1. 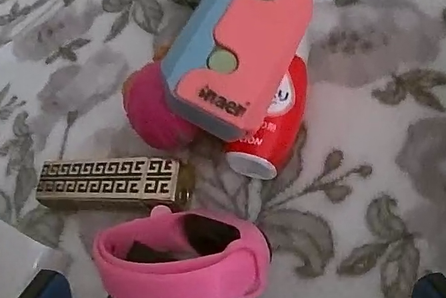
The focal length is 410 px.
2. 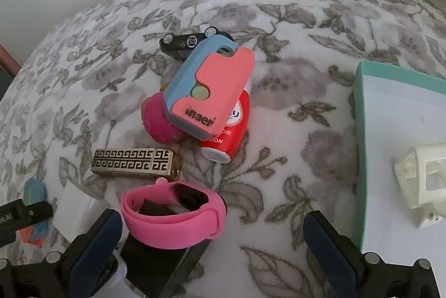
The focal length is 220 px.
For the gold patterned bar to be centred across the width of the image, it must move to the right.
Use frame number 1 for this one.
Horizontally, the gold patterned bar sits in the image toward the left.
